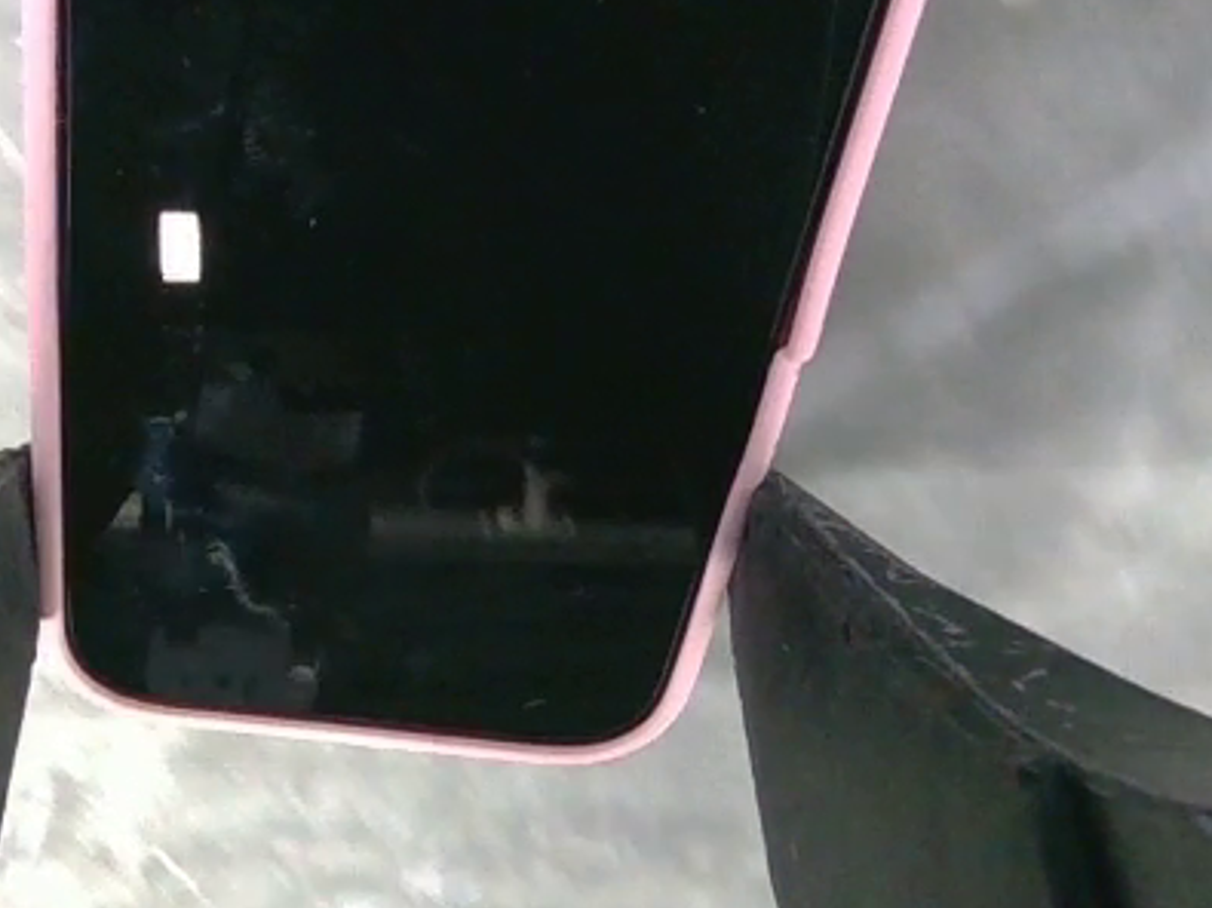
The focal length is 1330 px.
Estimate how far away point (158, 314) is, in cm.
12.6
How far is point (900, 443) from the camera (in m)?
0.15
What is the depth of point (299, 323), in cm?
12.6
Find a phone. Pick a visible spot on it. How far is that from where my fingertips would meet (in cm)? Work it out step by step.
Where the fingertips would meet: at (399, 489), depth ≈ 14.9 cm
Phone: at (446, 142), depth ≈ 11.7 cm
Ahead = object depth - fingertip depth = 11.7 - 14.9 = -3.2 cm
Right of the fingertips ≈ 0.5 cm
Down from the fingertips ≈ -3.4 cm
Distance = √(ahead² + right² + down²) = √((-3.2)² + 0.5² + (-3.4)²) = 4.7 cm
